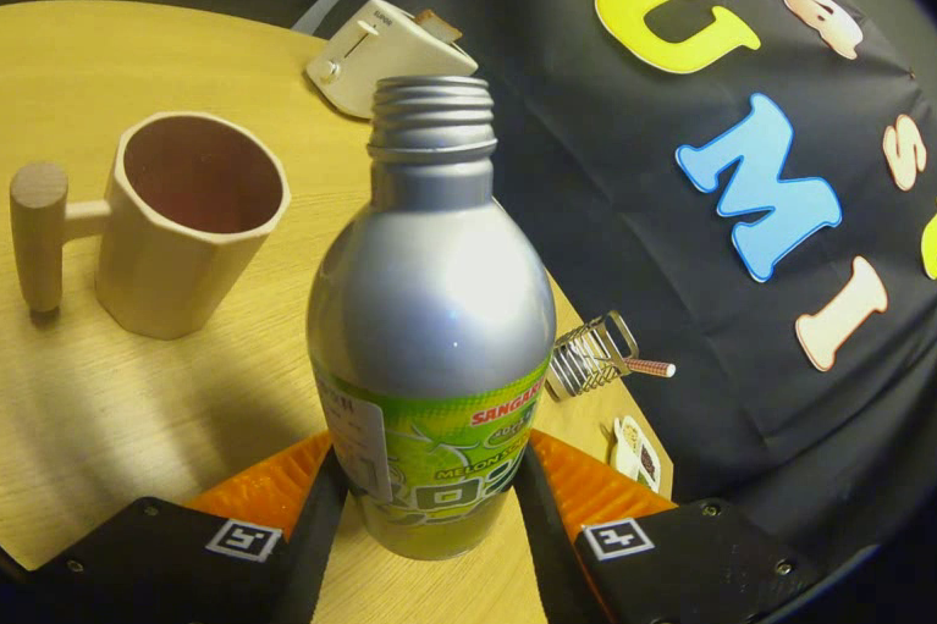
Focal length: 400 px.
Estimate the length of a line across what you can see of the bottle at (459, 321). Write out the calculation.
True size: about 5.8 cm
Opposite edges: (314, 278), (553, 350)
Size in the image = sqrt((553 - 314)^2 + (350 - 278)^2) = 250 px
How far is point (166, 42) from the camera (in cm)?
36.0
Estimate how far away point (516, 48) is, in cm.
70.0
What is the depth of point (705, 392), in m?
0.66
